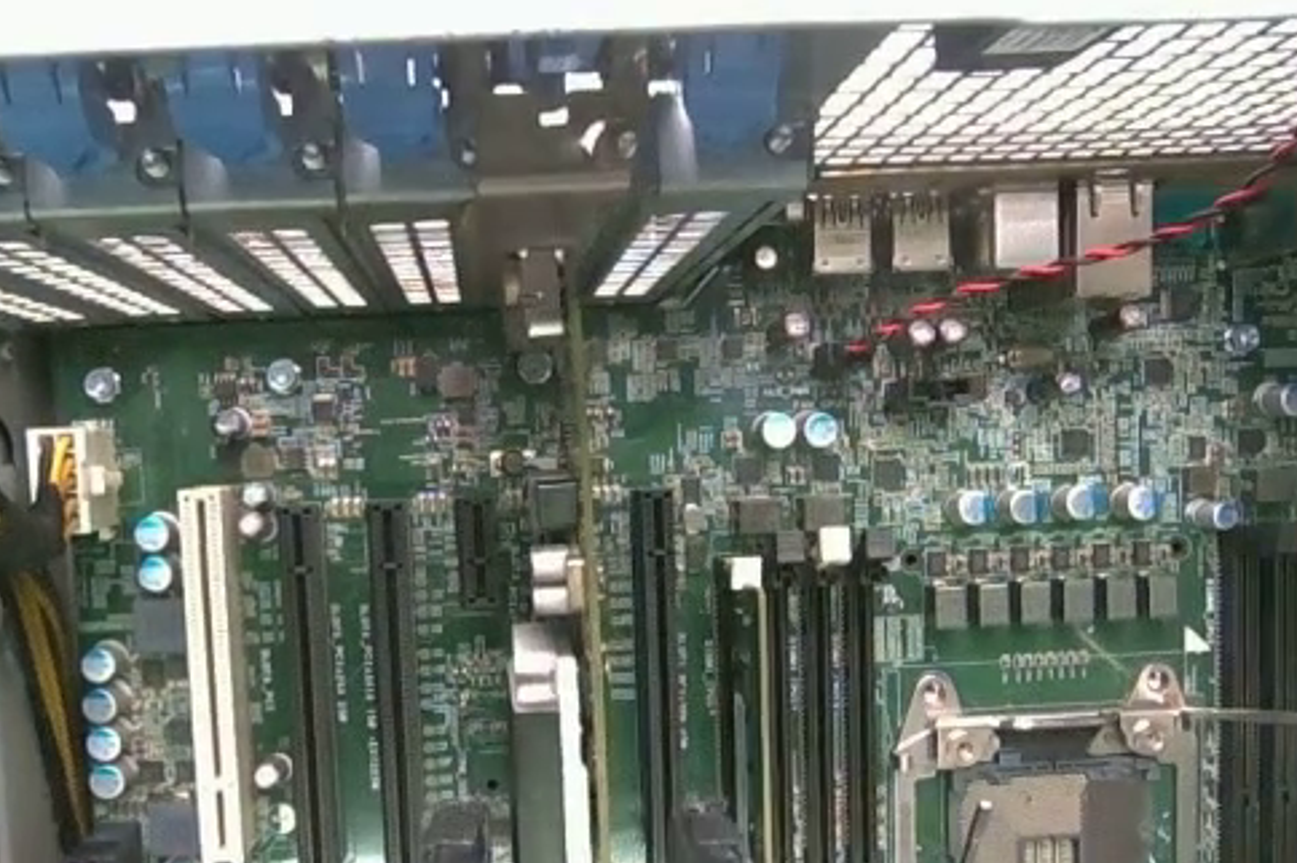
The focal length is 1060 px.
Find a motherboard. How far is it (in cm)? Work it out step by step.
Pixel: (805, 553)
Endpoints: (86, 717), (1224, 619)
Apparent size = sqrt((1224 - 86)^2 + (717 - 619)^2) = 1142 px
Actual size: about 27.4 cm
Depth = focal length * actual size / apparent size = 1060 * 27.4 / 1142 = 25.4 cm
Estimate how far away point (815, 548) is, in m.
0.240
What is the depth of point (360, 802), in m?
0.251
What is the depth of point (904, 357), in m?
0.249
